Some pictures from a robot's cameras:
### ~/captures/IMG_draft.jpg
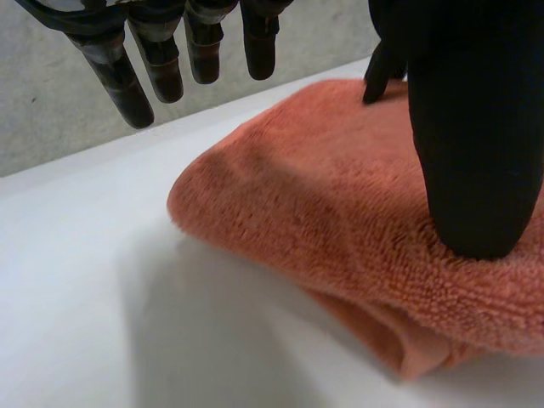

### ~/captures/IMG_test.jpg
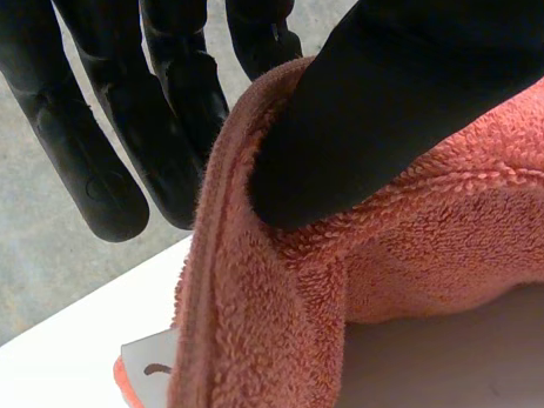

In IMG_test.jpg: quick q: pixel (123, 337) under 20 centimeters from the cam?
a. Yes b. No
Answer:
b
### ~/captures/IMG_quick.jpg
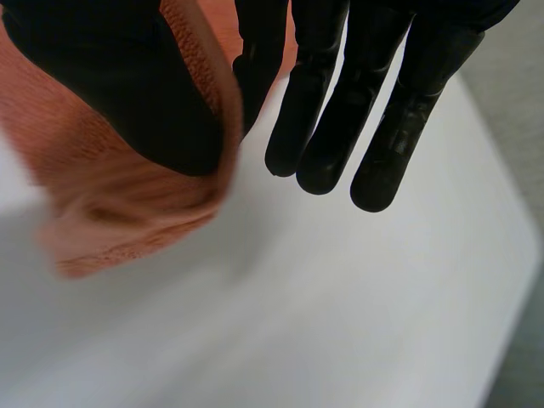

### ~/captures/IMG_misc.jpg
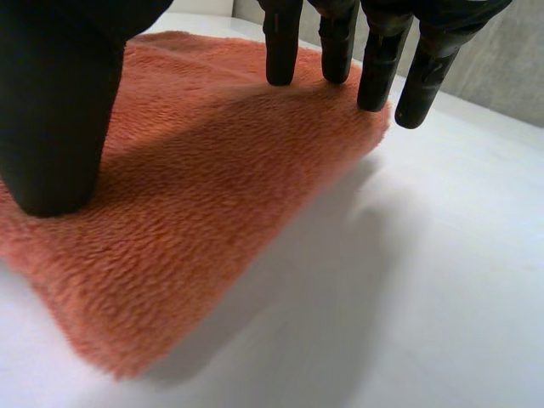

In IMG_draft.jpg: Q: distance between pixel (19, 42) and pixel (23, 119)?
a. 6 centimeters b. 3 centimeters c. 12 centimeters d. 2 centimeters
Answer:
c
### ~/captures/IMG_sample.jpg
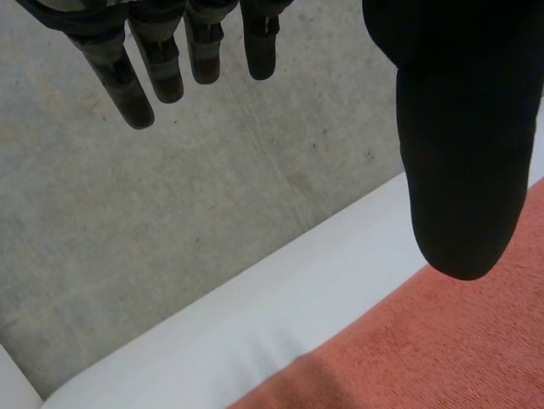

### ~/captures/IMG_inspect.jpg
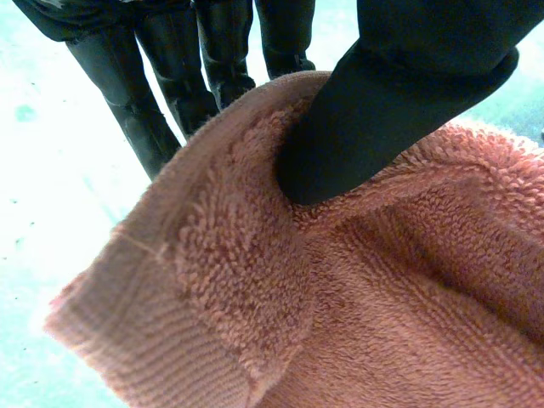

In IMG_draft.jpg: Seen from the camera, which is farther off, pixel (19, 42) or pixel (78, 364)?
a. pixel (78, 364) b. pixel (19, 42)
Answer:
b
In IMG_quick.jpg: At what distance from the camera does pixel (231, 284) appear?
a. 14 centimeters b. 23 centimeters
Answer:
b
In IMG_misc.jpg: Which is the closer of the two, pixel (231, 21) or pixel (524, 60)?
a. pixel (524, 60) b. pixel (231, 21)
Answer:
a
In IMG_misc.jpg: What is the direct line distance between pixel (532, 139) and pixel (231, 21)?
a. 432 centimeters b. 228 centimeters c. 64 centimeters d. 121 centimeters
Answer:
c
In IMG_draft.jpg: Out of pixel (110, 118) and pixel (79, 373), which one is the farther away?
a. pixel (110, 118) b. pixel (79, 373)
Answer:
a
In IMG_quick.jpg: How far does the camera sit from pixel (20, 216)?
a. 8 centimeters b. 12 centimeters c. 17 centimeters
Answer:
c
